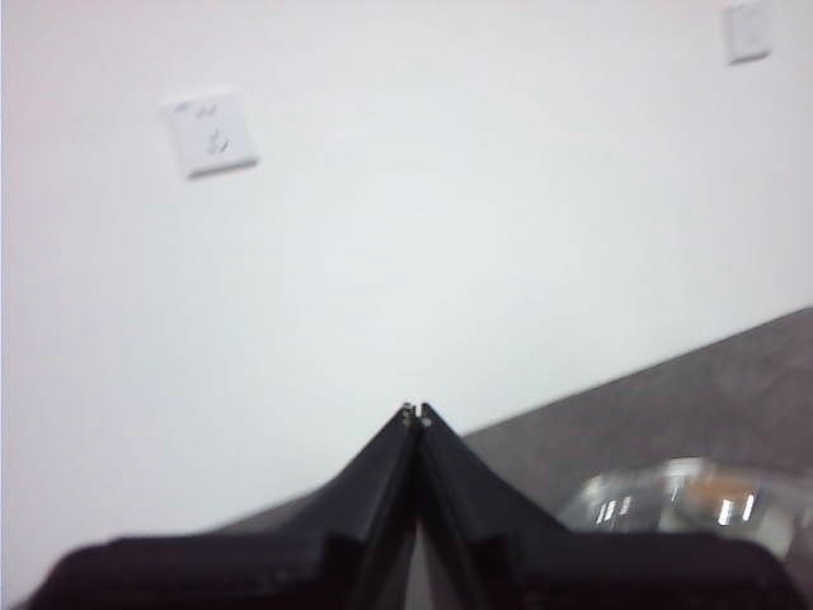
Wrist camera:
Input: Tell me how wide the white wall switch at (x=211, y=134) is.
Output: 0.088m.
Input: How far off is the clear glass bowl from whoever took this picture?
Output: 0.412m.
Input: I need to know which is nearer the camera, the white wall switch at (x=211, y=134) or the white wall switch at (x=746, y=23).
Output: The white wall switch at (x=211, y=134).
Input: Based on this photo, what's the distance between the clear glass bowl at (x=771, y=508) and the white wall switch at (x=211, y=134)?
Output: 0.687m.
